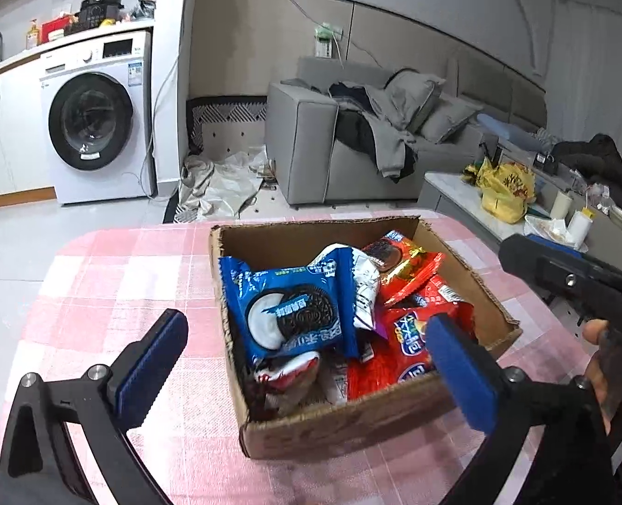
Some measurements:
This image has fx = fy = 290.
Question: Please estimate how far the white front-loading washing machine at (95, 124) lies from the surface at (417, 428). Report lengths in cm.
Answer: 172.1

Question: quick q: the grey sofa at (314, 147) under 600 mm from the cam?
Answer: no

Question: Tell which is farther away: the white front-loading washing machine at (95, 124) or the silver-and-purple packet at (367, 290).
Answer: white front-loading washing machine

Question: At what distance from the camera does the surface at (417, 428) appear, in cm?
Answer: 20.8

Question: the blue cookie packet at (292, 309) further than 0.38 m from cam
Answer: no

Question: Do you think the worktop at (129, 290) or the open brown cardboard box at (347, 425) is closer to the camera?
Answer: open brown cardboard box

